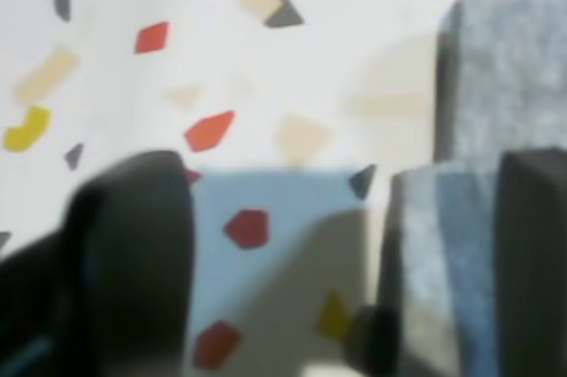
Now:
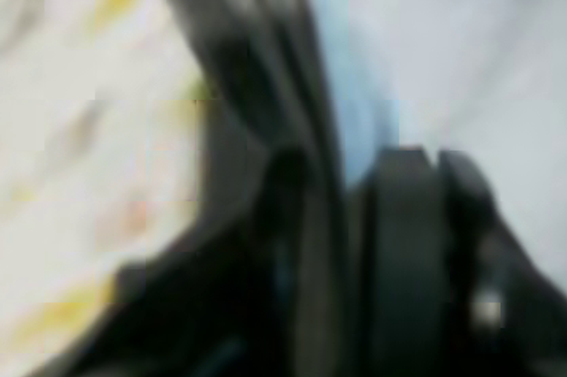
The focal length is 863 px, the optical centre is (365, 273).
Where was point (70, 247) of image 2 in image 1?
out of view
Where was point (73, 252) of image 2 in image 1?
out of view
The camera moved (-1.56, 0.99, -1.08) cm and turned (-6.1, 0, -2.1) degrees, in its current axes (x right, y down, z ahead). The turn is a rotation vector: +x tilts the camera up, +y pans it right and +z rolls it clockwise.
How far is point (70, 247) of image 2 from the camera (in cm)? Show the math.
Same point in image 1: out of view, so can't triangulate
Depth by eye ≈ 18.9 cm
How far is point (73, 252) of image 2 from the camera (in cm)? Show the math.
Same point in image 1: out of view, so can't triangulate
Depth by eye ≈ 18.8 cm
